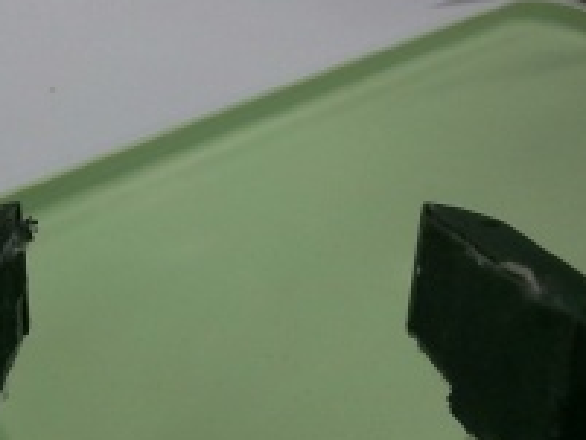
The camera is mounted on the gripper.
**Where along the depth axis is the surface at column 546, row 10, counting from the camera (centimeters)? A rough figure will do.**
39 centimeters

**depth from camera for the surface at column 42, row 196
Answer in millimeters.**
220 millimeters

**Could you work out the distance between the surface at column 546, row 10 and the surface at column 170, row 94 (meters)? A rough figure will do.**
0.23 meters

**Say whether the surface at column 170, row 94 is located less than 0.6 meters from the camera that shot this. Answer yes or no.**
Yes

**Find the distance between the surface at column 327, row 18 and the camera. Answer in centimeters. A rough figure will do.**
36 centimeters

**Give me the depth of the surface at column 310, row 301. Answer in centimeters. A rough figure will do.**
22 centimeters

